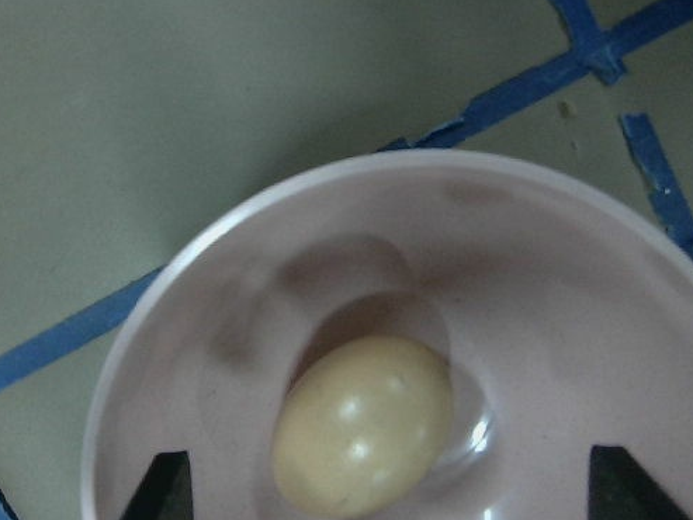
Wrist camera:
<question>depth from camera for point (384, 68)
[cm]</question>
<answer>19.3cm.</answer>
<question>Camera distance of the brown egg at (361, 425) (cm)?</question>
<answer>That's 17.6cm.</answer>
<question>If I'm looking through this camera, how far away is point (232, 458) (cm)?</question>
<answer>Point (232, 458) sits about 19.6cm away.</answer>
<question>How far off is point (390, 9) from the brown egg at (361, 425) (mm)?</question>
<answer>It's about 119mm.</answer>
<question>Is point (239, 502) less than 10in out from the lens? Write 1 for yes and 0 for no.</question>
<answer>1</answer>
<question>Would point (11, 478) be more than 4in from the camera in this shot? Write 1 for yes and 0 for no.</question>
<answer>1</answer>
